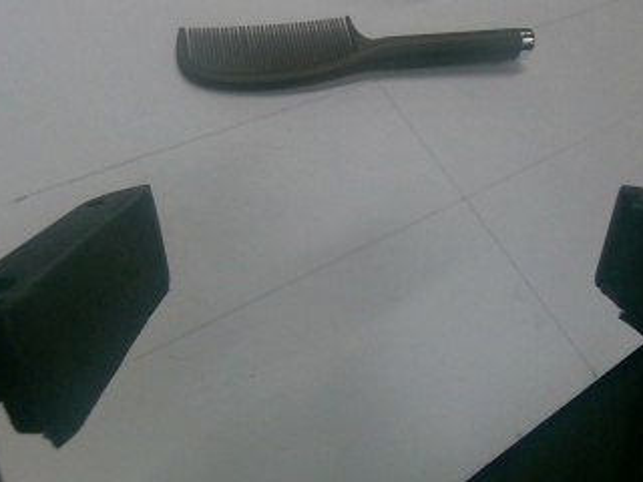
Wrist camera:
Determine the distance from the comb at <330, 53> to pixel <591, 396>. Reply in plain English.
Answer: The direct distance between the comb at <330, 53> and pixel <591, 396> works out to 9.0 inches.
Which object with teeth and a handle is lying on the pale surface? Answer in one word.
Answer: Comb
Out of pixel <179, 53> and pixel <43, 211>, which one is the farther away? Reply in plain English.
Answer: When pixel <179, 53> and pixel <43, 211> are compared by camera distance, the farther is pixel <179, 53>.
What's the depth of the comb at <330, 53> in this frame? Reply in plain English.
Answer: By my estimate, the comb at <330, 53> is 10.2 inches from the camera.
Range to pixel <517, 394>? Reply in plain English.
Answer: From the viewpoint of this photo, pixel <517, 394> is 7.2 inches away.
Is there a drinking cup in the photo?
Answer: No, there is no drinking cup in the photo.
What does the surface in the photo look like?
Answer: It is a plain, pale grey or white surface with thin lines drawn across it.
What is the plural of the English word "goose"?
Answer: The plural of "goose" is "geese".
